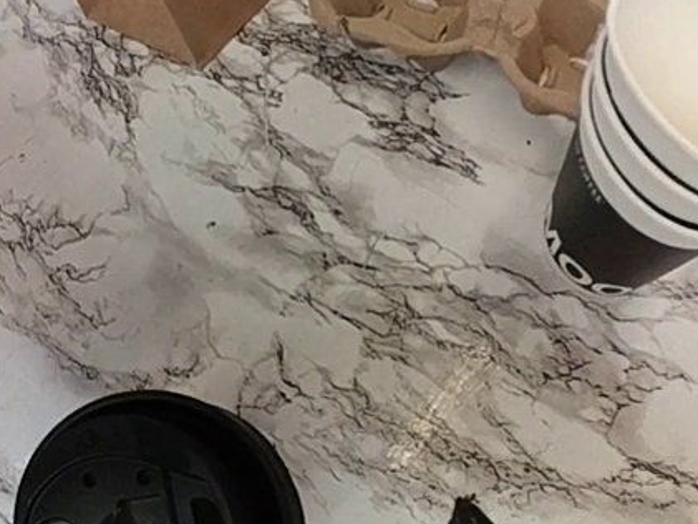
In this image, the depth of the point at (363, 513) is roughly 24.2 cm.
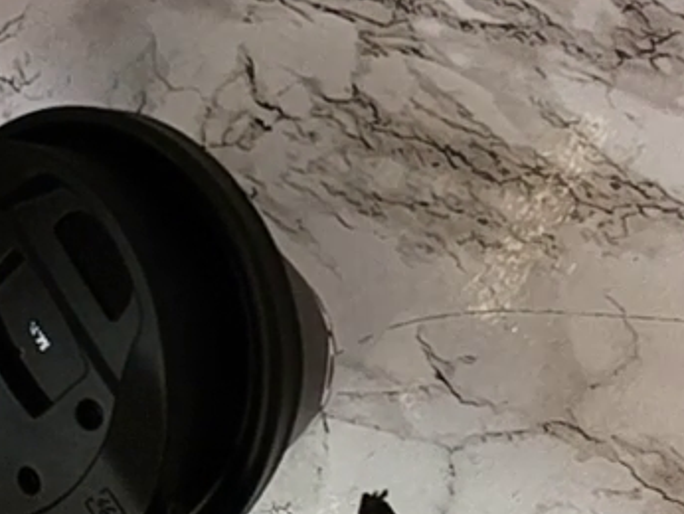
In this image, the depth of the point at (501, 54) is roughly 21.7 cm.
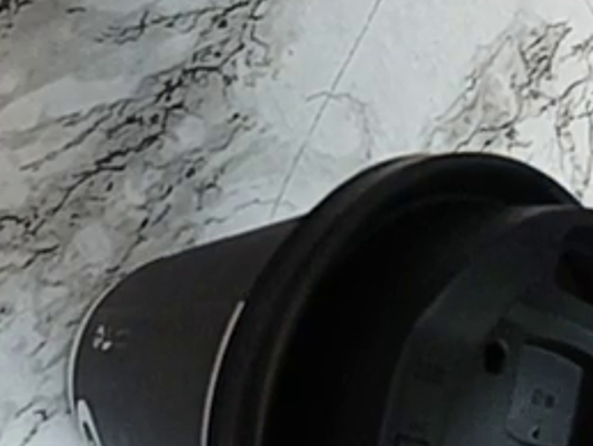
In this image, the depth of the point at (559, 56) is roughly 30.2 cm.
